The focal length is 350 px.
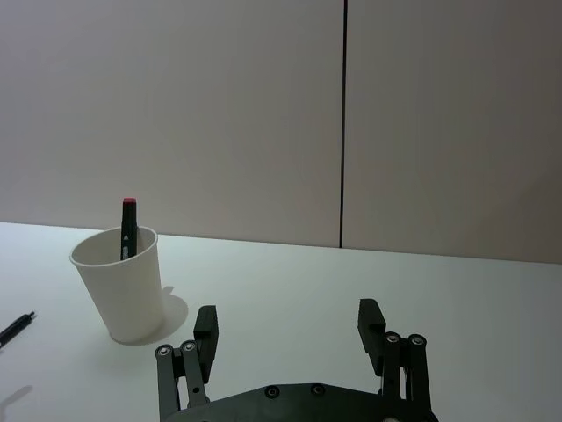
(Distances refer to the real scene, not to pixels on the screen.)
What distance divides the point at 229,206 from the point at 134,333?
0.837ft

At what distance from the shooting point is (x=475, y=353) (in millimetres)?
364

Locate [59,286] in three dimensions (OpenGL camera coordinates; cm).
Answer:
(-32.3, -11.0, -50.3)

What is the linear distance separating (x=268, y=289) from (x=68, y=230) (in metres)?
0.431

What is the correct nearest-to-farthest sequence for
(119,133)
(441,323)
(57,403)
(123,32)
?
(57,403) < (441,323) < (123,32) < (119,133)

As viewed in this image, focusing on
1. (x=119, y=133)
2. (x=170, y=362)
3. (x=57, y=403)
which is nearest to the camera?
(x=170, y=362)

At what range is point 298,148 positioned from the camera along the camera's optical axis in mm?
511

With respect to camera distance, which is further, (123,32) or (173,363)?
(123,32)

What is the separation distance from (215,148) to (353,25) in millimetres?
259

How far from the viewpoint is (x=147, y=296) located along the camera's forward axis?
379 millimetres

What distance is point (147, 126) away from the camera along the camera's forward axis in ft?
1.809

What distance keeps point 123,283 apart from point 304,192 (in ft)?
0.957

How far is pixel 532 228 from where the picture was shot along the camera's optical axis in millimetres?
471

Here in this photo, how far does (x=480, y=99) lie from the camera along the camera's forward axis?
42.2 cm

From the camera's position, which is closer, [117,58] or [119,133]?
[117,58]

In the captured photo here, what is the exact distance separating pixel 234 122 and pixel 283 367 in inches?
13.47

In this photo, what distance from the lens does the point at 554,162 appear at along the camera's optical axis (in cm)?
42.8

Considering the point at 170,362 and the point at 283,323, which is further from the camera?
the point at 283,323

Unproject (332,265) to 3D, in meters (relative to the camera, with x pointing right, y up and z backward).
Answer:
(0.081, -0.081, -0.525)

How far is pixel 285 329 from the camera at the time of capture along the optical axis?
41.1cm

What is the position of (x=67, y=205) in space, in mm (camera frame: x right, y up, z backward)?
(-404, 12, -654)

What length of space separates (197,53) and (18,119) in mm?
354

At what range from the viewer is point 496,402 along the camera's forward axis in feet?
1.031
